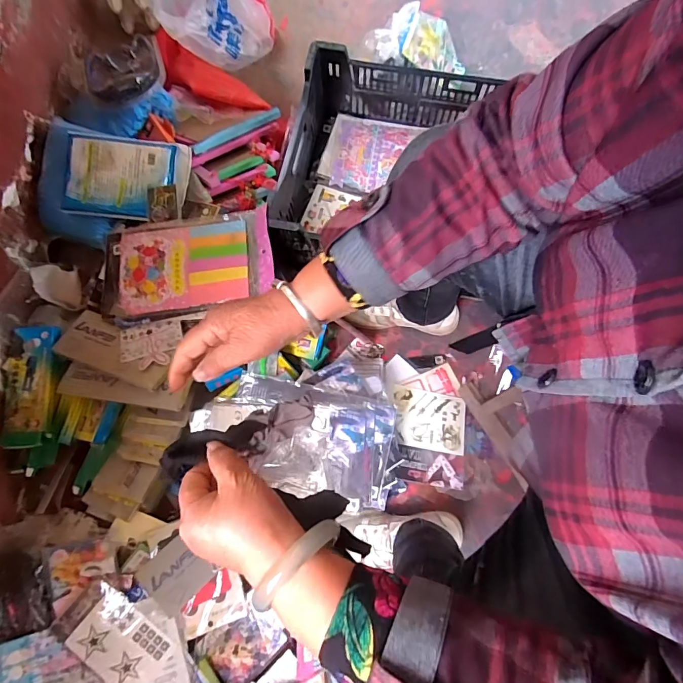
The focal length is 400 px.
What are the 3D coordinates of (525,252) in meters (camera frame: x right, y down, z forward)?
(0.183, -0.089, 0.400)

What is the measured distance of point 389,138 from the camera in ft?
2.899

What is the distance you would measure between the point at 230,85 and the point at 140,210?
0.409 meters

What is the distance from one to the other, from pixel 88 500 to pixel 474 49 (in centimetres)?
125.6

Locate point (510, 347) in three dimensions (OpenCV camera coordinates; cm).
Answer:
(18.8, 0.7, 44.8)

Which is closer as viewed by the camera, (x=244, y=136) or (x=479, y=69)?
(x=244, y=136)

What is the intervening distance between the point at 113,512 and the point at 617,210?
2.507ft

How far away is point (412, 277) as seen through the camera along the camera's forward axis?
1.113 ft

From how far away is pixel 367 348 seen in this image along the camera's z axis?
809 mm

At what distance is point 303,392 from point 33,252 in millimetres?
596

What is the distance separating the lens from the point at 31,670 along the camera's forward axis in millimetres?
573

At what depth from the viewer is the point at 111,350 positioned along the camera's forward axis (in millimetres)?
670

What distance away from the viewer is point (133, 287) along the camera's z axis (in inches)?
27.64

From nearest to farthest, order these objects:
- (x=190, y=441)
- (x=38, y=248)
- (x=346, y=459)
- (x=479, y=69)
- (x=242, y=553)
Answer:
1. (x=242, y=553)
2. (x=190, y=441)
3. (x=346, y=459)
4. (x=38, y=248)
5. (x=479, y=69)

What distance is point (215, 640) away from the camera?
654 millimetres

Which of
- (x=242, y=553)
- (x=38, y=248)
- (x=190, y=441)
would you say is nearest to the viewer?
(x=242, y=553)

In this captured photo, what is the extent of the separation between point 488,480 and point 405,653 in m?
0.562

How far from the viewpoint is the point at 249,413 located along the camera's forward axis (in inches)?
27.42

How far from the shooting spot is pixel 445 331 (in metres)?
0.795

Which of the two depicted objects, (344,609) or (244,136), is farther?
(244,136)

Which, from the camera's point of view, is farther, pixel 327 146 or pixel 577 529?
pixel 327 146

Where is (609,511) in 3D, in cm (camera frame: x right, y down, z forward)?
(14.8, 9.4, 22.2)

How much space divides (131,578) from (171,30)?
42.07 inches
